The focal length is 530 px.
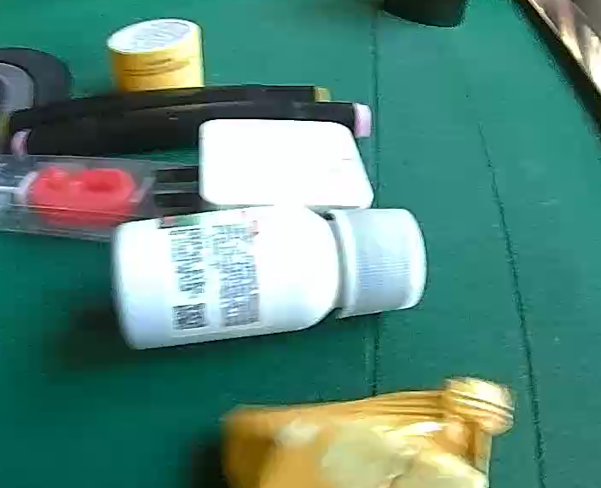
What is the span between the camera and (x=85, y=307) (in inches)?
6.25

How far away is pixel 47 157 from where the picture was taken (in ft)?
0.64

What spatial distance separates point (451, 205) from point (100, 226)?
0.13 m

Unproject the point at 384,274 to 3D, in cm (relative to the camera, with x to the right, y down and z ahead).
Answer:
(2.3, 0.8, 14.3)

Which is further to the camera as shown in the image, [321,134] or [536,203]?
[536,203]

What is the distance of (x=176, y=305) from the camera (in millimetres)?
132

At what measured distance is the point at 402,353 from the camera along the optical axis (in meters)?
0.15

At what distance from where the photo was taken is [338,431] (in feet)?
0.33

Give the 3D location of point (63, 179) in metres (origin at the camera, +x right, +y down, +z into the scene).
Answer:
(-0.087, -0.028, 0.182)

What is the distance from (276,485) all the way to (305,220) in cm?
7.4

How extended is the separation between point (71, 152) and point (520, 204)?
0.18 metres

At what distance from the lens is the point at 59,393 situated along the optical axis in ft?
0.45

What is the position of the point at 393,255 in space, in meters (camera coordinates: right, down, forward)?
(0.026, 0.003, 0.144)

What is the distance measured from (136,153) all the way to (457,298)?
0.454ft

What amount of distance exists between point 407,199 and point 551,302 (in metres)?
0.07

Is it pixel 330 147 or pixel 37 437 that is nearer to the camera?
pixel 37 437

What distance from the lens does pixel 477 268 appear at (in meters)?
0.18

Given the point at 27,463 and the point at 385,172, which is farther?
the point at 385,172

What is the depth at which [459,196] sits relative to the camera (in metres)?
0.20

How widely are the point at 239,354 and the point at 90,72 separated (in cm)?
20.7

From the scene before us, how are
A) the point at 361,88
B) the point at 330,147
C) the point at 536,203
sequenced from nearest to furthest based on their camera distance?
the point at 330,147, the point at 536,203, the point at 361,88

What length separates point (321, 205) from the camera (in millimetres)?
157

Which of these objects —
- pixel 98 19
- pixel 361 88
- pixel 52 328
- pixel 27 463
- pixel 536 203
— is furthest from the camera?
pixel 98 19
